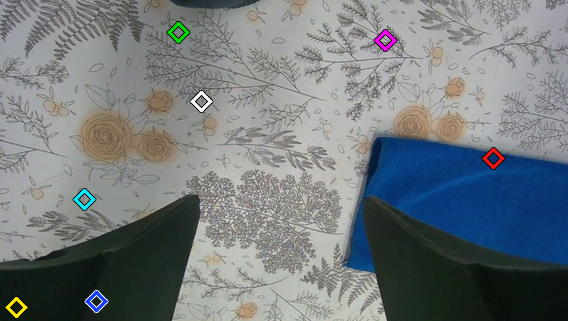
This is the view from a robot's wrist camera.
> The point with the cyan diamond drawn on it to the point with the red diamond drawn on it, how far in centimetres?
About 39.6 centimetres
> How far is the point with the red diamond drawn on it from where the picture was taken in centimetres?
About 29.5 centimetres
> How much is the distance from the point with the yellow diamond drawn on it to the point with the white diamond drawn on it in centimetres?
About 21.5 centimetres
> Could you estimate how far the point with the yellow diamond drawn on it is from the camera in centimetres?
About 5.3 centimetres
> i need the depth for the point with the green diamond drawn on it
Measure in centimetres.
About 23.9 centimetres
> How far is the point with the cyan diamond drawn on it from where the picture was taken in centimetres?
About 25.4 centimetres
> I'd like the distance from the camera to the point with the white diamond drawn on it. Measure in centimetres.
About 25.1 centimetres
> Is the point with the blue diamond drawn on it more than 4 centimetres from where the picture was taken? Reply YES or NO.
YES
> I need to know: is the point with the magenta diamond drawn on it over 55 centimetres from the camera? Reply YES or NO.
NO
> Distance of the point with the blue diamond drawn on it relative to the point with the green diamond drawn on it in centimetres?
About 22.4 centimetres
